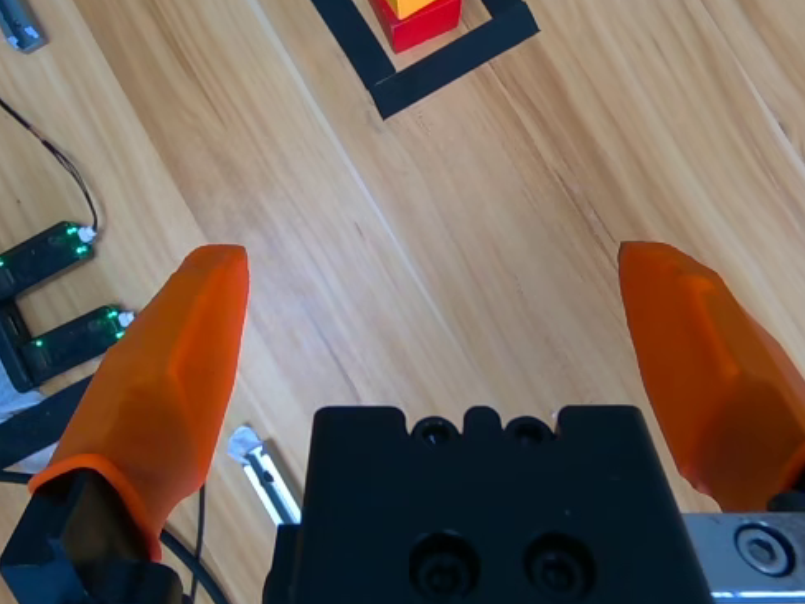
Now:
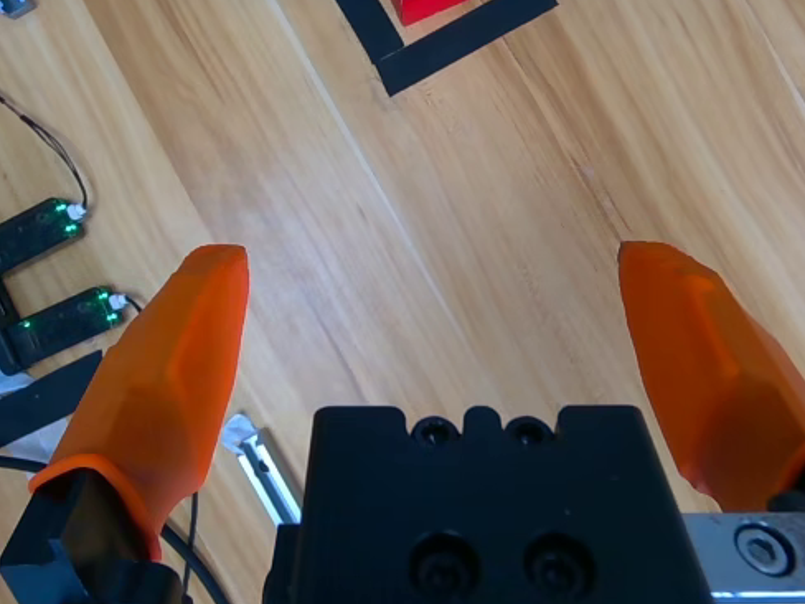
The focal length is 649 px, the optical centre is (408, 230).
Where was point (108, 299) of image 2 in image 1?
[117, 317]
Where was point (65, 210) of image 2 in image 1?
[76, 233]
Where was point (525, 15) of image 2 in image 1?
[509, 41]
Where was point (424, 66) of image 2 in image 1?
[415, 91]
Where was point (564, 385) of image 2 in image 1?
[557, 390]
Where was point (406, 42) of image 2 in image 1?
[398, 68]
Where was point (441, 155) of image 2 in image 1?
[433, 174]
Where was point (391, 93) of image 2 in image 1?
[385, 116]
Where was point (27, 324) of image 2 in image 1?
[39, 342]
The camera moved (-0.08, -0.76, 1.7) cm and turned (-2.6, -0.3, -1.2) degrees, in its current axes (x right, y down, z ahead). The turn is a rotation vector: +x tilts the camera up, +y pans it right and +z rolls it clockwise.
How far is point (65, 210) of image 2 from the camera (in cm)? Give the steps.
In image 1: (76, 233)
Lens distortion: small
Corrected for the turn = (76, 233) rotated by (2.6, 0.3, 1.2) degrees = (80, 197)
Disparity in x = 80 - 65 = 15 px
Pixels from centre = 80 - 408 = -328 px
Depth = (focal length * move right - pixels from centre * move ahead) / disparity = (649 * (-0.08) - (-328) * 1.7) / 15 = (-51.92 - (-557.6)) / 15 = 505.68 / 15 = 33.7 cm
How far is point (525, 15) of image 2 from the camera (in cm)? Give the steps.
In image 1: (509, 41)
Lens distortion: small
Corrected for the turn = (509, 41) rotated by (2.6, 0.3, 1.2) degrees = (518, 11)
Disparity in x = 518 - 525 = -7 px, too small to triangulate
Depth by eye ≈ 34.3 cm
